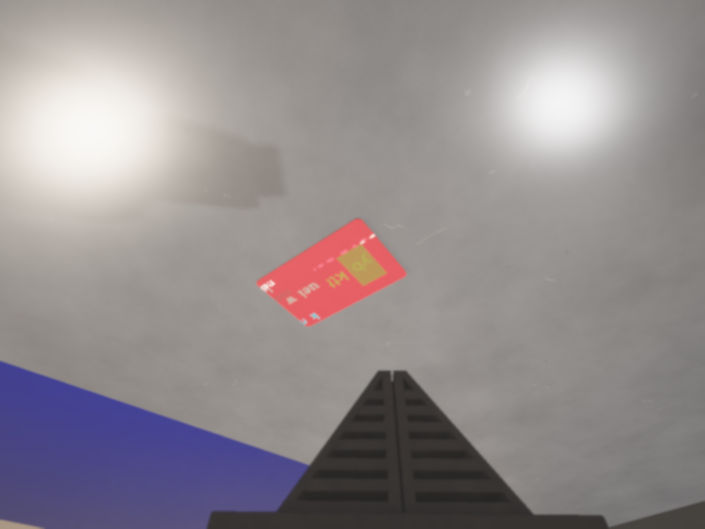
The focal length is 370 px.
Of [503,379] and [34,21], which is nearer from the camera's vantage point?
[34,21]

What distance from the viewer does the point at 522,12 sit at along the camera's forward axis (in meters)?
0.15

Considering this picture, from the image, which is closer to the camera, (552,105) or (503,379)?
(552,105)

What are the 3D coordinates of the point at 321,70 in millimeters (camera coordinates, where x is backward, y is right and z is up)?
(-168, -14, 88)

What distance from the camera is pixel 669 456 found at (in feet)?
1.29

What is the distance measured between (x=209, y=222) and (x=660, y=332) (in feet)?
1.06

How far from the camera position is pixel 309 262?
9.28 inches

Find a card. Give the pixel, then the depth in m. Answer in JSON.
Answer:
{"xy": [333, 273], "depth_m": 0.241}

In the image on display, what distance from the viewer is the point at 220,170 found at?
0.20 meters

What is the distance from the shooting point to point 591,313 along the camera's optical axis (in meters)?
0.26

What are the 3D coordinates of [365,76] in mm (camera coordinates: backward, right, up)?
(-169, 6, 85)

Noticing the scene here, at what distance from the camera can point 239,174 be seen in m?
0.20

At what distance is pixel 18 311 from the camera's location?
0.27m

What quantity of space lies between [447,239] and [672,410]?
29.9 centimetres

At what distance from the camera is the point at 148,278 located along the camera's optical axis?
9.74 inches

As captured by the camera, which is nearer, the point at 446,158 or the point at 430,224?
the point at 446,158

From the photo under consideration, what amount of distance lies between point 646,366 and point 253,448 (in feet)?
7.72

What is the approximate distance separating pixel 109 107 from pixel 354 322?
191mm
